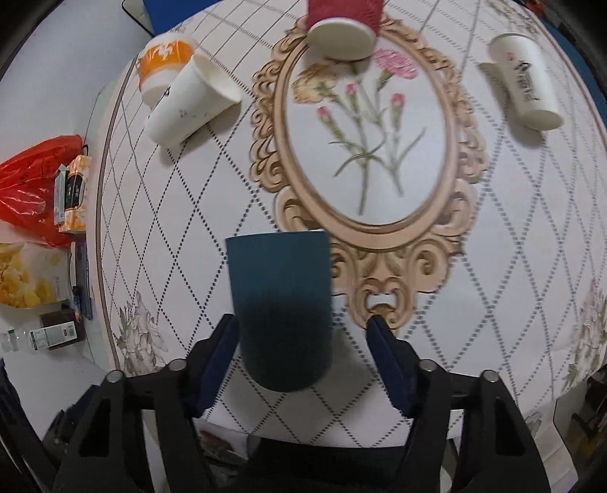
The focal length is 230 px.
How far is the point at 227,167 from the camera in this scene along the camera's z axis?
8.19 inches

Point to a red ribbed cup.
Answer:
(341, 27)

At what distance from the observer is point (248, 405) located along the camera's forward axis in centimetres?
21.9

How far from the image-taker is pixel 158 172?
0.773ft

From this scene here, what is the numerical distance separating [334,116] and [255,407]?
304mm

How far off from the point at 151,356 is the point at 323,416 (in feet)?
0.80

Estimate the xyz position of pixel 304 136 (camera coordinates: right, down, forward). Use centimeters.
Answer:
(0.3, -10.6, 18.6)

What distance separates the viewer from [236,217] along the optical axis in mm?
208

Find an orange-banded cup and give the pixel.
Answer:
(163,64)

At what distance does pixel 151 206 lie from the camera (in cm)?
24.1

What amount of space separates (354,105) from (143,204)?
26.8 centimetres

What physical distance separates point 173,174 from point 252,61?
0.532 ft

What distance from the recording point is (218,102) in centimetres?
16.8

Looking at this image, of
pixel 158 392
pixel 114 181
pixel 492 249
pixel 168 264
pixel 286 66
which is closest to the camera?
pixel 158 392

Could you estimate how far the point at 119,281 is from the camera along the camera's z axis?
27.0 cm

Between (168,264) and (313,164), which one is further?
(168,264)

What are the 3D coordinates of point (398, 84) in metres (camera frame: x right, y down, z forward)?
(0.090, -0.160, 0.159)

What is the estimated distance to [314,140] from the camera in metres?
0.18

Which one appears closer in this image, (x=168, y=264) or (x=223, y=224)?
(x=223, y=224)

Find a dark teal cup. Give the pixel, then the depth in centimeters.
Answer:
(281,306), 12.8 centimeters
